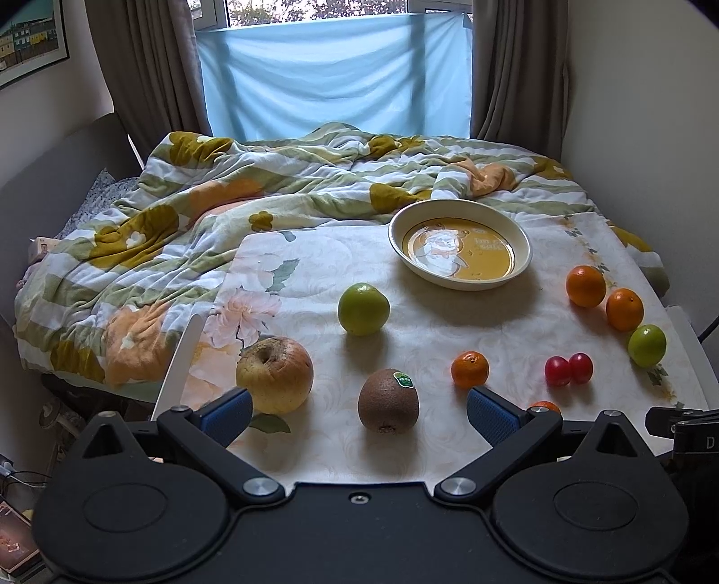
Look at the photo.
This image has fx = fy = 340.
(1) Is the kiwi's width bigger than 9 centimeters?
a: No
b: Yes
Solution: a
(2) Set the gripper width for the green apple at 363,309: how wide is it?
a: 3 centimeters
b: 5 centimeters
Solution: b
(3) distance from the kiwi at 388,404 to the green apple at 363,309?
a: 11 centimeters
b: 6 centimeters
Solution: a
(4) Which of the two, the green apple at 363,309 or the kiwi, is further from the camera?
a: the kiwi
b: the green apple
Solution: b
